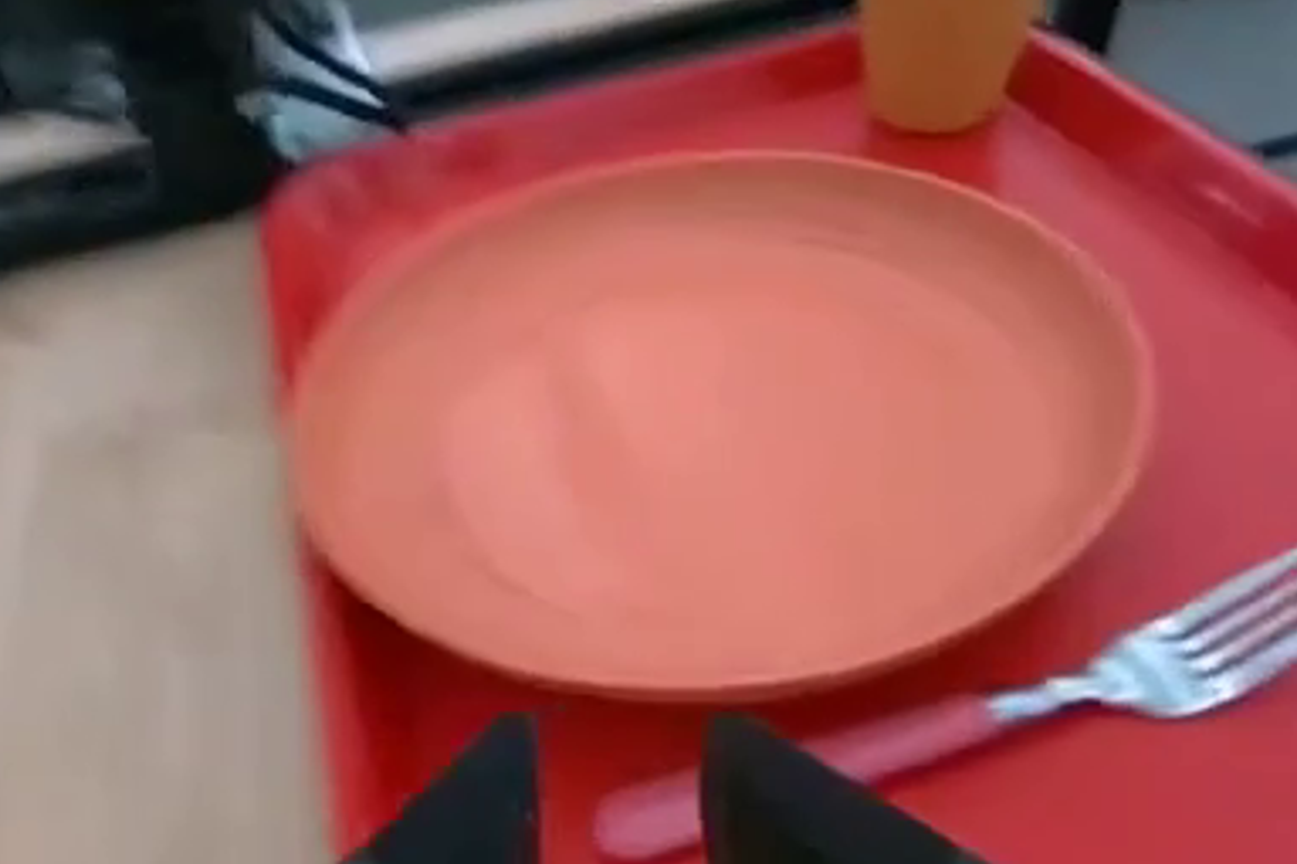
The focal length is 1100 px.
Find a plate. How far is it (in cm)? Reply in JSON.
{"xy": [719, 415], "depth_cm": 35.4}
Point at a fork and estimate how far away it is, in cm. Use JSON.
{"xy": [1230, 642], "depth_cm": 26.6}
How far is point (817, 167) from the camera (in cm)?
40.0
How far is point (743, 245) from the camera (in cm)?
40.5
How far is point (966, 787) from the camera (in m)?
0.26
